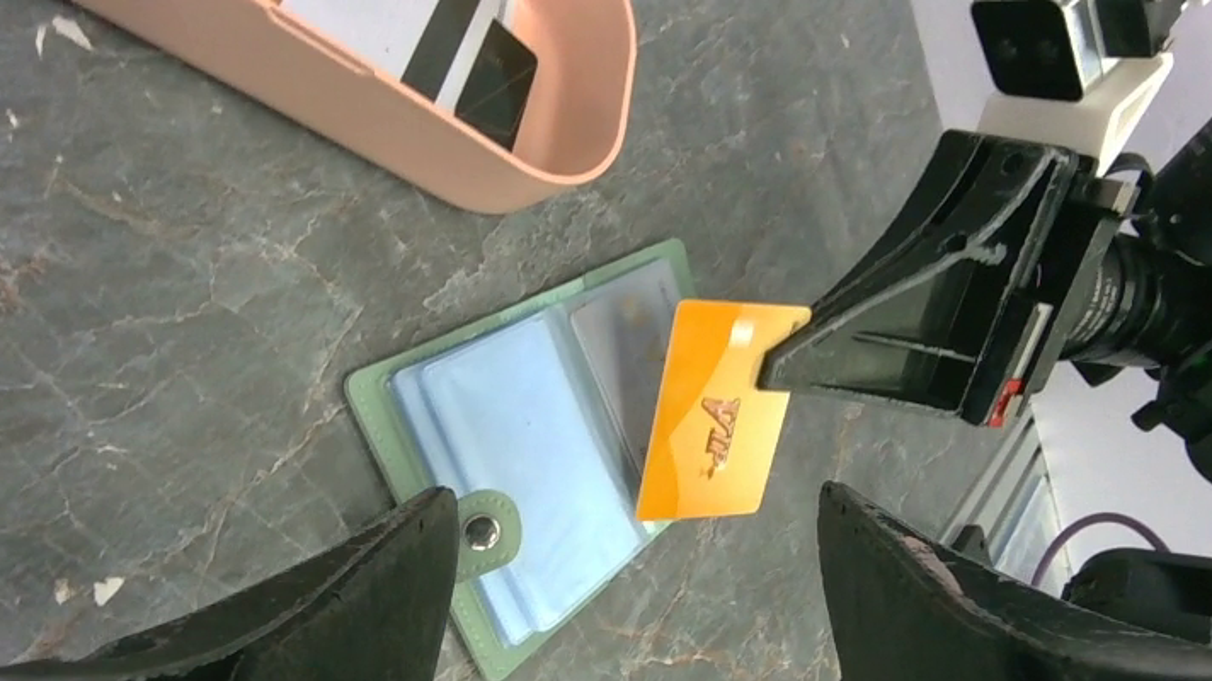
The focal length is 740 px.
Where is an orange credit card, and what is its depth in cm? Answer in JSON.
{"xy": [715, 417], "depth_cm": 26.2}
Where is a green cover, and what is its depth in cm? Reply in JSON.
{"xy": [375, 407], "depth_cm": 21.3}
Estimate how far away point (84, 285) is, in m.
0.166
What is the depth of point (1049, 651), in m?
0.068
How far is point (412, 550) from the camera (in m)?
0.117
